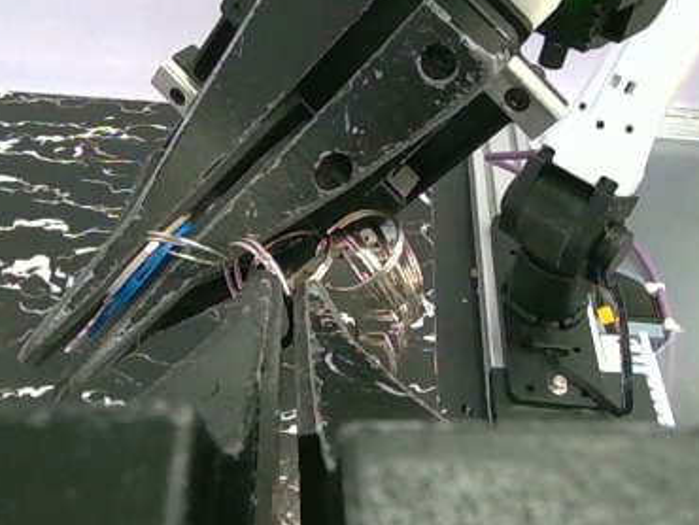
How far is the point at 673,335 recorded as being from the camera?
0.613 meters

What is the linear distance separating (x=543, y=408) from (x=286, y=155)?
44.4 centimetres

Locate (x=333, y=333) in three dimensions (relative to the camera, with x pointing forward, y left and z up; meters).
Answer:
(0.112, 0.003, -0.010)

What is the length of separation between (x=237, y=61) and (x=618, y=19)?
0.565 ft

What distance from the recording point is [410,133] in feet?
0.513

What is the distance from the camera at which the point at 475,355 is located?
0.600 metres

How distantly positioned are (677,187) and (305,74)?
68.0cm

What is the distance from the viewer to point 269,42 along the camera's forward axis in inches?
6.11

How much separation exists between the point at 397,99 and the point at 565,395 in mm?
449

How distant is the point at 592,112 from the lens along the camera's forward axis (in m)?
0.494

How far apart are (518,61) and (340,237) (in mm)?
62

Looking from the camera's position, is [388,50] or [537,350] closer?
[388,50]

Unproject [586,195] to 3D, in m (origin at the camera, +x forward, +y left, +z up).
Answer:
(0.505, -0.160, 0.046)

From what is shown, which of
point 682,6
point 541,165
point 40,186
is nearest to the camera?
point 682,6

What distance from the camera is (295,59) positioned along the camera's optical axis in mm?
155

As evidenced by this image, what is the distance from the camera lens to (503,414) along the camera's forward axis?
0.552m

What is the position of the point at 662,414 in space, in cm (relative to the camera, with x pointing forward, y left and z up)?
(55.9, -22.7, -11.0)

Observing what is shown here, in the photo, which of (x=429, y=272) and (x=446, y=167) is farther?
(x=429, y=272)

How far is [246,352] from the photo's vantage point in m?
0.103

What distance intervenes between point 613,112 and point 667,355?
22.0 centimetres

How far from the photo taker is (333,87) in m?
0.163

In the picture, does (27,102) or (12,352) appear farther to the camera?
(27,102)

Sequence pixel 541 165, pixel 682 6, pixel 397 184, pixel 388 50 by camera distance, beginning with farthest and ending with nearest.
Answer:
1. pixel 541 165
2. pixel 682 6
3. pixel 397 184
4. pixel 388 50
